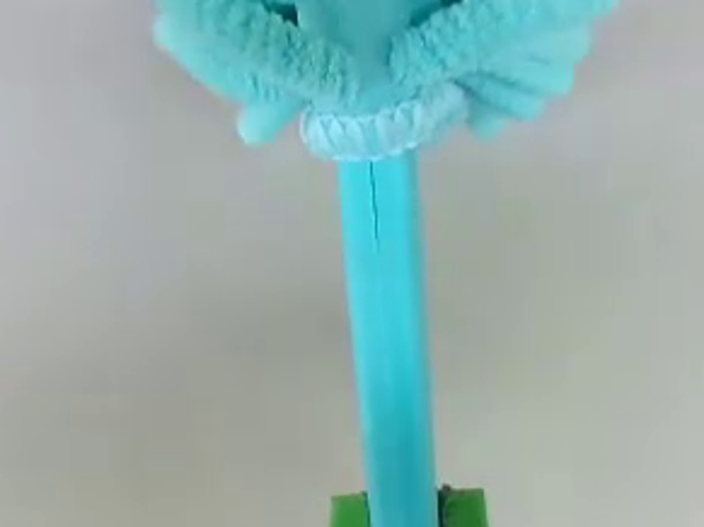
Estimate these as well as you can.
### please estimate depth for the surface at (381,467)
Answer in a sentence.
The distance from the camera to the surface at (381,467) is 12.0 centimeters.

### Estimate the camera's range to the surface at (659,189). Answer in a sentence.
The surface at (659,189) has a depth from the camera of 32.8 centimeters.

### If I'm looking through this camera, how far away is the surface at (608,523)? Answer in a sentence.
The z-distance from the camera to the surface at (608,523) is 35.7 centimeters.

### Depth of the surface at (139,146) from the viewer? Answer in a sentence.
The surface at (139,146) is at a depth of 33.2 centimeters.

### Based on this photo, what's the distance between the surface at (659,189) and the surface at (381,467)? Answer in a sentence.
Taking depth into account, the surface at (659,189) and the surface at (381,467) are 24.5 centimeters apart.

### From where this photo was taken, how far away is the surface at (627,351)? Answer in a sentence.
Judging by eye, the surface at (627,351) is 34.2 centimeters from the camera.

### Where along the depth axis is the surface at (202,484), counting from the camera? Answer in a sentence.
The estimated depth of the surface at (202,484) from the camera is 36.0 centimeters.

